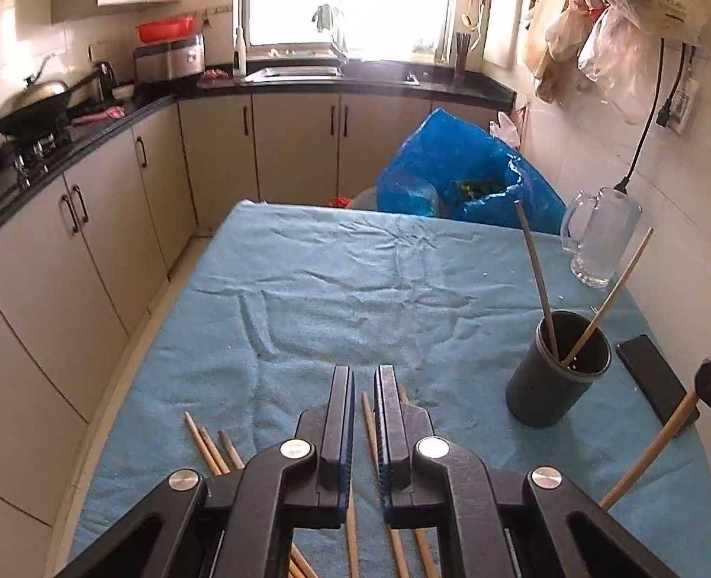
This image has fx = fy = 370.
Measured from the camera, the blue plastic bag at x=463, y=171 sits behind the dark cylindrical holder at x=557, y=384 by 56.5 cm.
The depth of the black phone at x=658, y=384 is 35.0 cm.
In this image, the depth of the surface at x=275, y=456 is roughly 7.6 cm.
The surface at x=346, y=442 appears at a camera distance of 8.4 cm.
